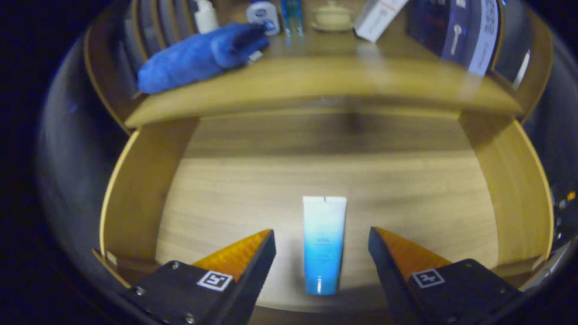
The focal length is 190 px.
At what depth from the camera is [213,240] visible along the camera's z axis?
201 mm

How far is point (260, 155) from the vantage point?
0.267m

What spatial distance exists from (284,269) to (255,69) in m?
0.254

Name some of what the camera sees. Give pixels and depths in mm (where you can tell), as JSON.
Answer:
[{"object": "wooden drawer", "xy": [137, 199]}, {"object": "countertop", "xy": [319, 85], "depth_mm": 153}, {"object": "clear blue bottle", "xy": [291, 7]}, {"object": "white-to-blue tube", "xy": [323, 243], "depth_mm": 158}, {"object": "white pump bottle", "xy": [205, 12]}, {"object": "cream lidded pot", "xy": [332, 15]}]

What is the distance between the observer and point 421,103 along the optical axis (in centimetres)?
12.9

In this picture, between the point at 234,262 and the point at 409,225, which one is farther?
the point at 409,225

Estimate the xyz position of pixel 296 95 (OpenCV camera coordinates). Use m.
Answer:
(0.004, -0.062, 0.147)

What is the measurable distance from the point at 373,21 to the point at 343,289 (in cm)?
41.1

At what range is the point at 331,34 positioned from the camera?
0.278m

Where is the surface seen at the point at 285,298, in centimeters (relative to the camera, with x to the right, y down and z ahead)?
(-1.3, 16.3, 15.3)

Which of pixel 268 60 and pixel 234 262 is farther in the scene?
pixel 268 60

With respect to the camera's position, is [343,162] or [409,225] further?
[343,162]

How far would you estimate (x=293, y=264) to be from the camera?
0.176 m

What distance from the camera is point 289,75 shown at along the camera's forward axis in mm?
174

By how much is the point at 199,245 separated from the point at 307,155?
0.197 meters

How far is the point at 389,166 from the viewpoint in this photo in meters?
0.221

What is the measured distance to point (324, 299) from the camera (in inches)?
5.75

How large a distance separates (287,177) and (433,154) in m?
0.209
